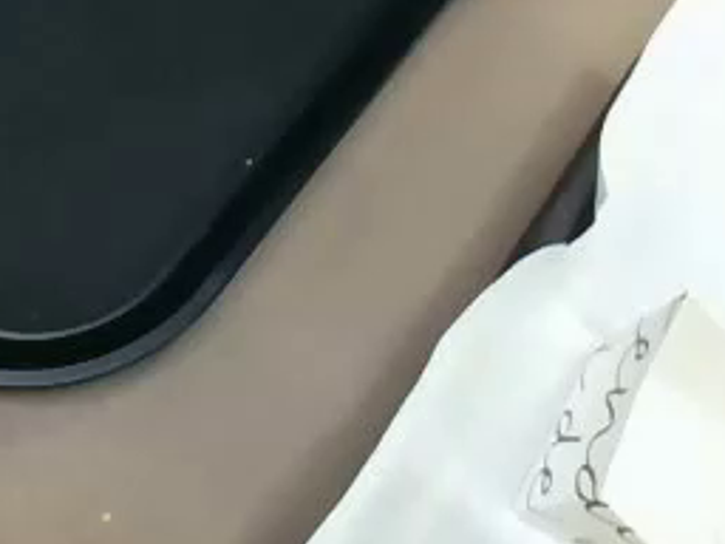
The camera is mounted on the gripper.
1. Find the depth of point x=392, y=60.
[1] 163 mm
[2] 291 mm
2
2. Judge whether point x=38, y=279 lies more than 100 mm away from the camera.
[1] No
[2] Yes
2
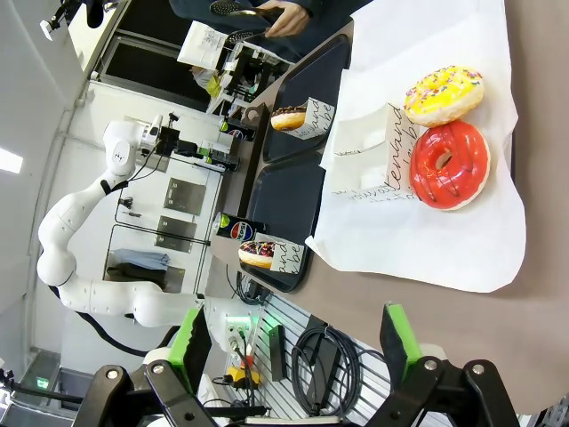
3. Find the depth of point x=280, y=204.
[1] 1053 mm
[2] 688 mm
2
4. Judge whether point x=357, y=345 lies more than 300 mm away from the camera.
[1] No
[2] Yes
2
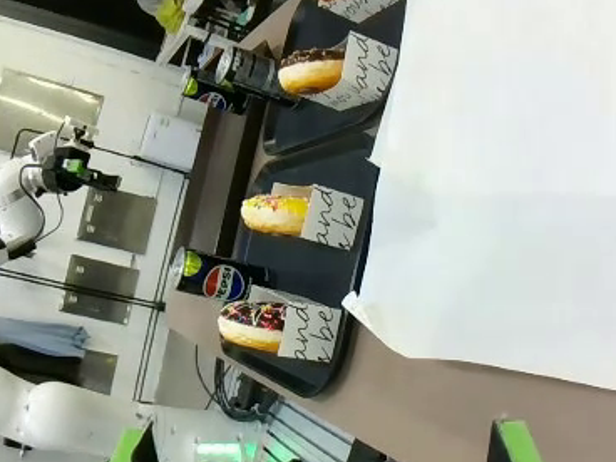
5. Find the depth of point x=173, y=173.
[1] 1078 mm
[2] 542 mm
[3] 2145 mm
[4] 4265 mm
4
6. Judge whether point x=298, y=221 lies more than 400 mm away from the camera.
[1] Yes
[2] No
1
